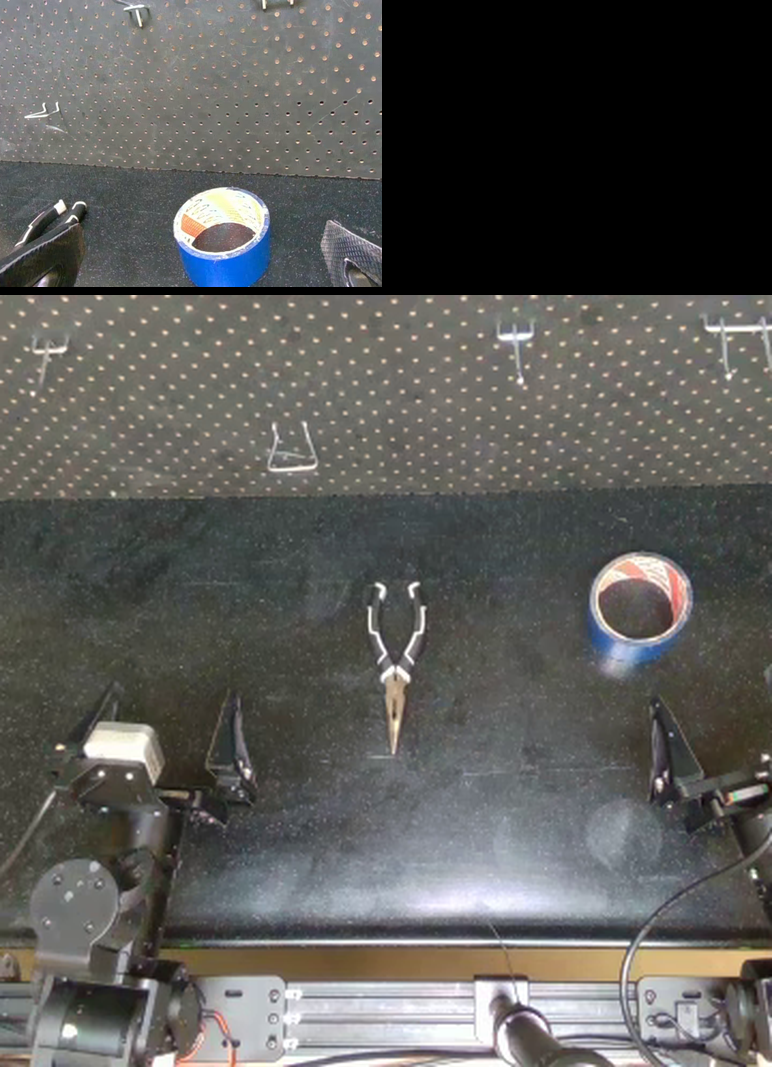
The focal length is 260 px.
Question: To get my fingers lined up with the tape roll located at column 222, row 236, which way and how far do I move sideways, in centimetres?
Answer: right by 1.2 cm

Question: Please tell me the depth of the tape roll located at column 222, row 236 as seen from the camera. I need it in centimetres.
Answer: roughly 28.2 cm

